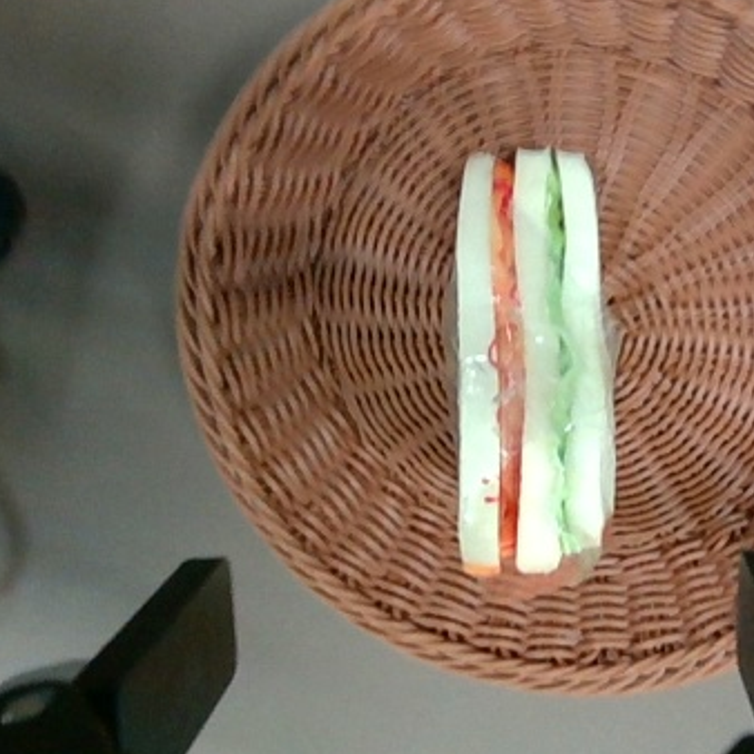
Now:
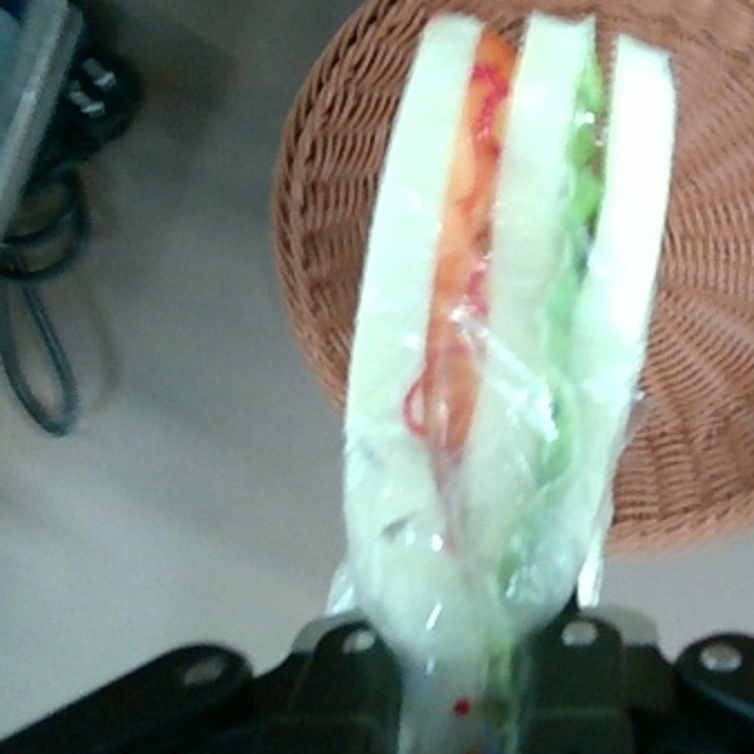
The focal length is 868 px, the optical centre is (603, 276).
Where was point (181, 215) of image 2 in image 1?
[80, 345]
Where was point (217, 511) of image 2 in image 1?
hidden
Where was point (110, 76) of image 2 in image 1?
out of view
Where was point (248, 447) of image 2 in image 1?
hidden
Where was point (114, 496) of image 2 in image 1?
hidden
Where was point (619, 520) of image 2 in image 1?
[638, 657]
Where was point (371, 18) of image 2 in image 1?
[271, 83]
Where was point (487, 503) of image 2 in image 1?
moved
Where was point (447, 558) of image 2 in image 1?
moved
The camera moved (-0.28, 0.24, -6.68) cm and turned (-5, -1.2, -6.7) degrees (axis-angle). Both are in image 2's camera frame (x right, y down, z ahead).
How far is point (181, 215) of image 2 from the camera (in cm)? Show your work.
Same point in image 1: (80, 345)
Lens distortion: small
With the camera's turn undone = (80, 345) rotated by (5, 1.2, 6.7) degrees = (104, 209)
Shift in x = 104 - 181 = -77 px
Pixels from centre = 104 - 603 = -499 px
Depth = (focal length · move right - pixels from centre · move ahead) / shift = (868 · (-0.28) - (-499) · (-6.68)) / (-77) = (-243.04 - 3333.32) / (-77) = -3576.36 / (-77) = 46.4 cm
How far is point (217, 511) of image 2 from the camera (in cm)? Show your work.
Same point in image 1: hidden, so can't triangulate
Estimated depth ≈ 51.9 cm
